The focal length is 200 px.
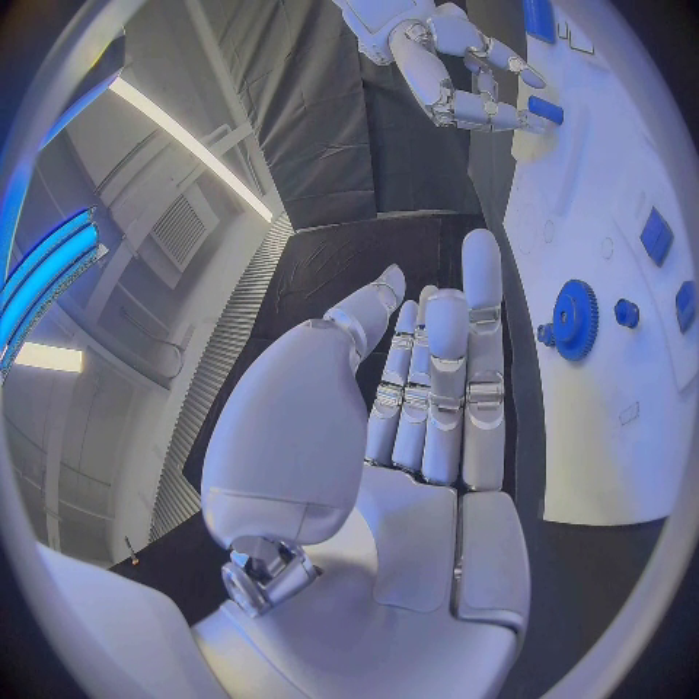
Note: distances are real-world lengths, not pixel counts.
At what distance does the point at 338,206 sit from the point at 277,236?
0.721 metres

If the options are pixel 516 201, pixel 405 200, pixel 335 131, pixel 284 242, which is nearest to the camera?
pixel 516 201

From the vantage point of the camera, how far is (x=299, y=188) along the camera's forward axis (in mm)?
1278

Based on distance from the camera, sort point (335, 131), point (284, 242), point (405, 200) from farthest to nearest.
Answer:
point (284, 242) > point (405, 200) > point (335, 131)

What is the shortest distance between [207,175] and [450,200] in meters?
2.146

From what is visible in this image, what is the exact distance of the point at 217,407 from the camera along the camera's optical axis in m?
1.036

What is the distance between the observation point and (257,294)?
1.420m

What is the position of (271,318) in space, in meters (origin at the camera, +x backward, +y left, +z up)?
(-1.273, 0.553, 0.179)

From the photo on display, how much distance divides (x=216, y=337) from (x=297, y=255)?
823mm

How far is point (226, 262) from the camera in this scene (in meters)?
1.532

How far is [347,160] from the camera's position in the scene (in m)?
1.079

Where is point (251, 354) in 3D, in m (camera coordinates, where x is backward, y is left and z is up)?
(-1.158, 0.643, -0.016)

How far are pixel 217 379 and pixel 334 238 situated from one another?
116.7 centimetres

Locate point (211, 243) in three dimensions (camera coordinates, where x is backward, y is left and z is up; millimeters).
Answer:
(-1447, 1291, 785)

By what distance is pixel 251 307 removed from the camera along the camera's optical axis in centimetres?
136.7

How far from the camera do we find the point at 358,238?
4.406ft

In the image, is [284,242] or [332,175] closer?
[332,175]

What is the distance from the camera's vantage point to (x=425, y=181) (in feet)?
3.580

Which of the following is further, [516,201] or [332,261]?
[332,261]

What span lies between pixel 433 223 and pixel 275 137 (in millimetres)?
1189

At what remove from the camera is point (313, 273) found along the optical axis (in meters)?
1.328

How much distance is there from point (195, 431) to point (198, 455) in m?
0.150

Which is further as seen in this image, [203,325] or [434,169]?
[203,325]
